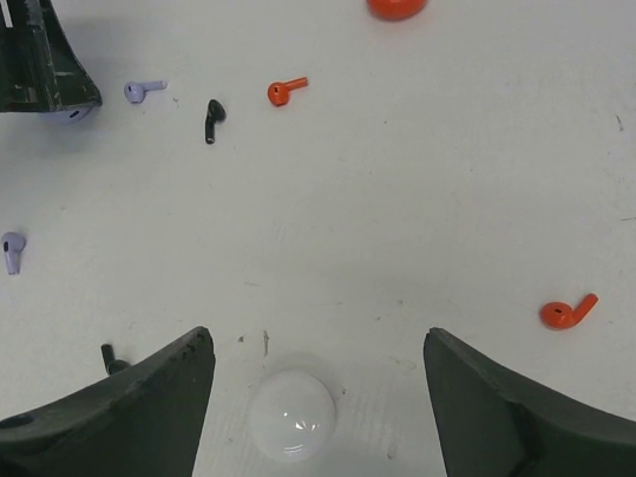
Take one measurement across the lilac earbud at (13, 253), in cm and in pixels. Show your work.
Real span ≈ 3.2 cm
Opposite edges: (13, 232), (13, 274)
Span in the image = 274 − 232 = 42 px
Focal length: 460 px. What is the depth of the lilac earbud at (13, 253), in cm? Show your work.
Distance = focal length × real span / span in the image = 460 × 3.2 / 42 = 35.0 cm
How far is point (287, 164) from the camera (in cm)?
32.6
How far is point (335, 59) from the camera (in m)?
0.350
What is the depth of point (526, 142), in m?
0.299
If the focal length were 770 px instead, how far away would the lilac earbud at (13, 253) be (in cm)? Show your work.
Distance = focal length × real span / span in the image = 770 × 3.2 / 42 = 58.7 cm
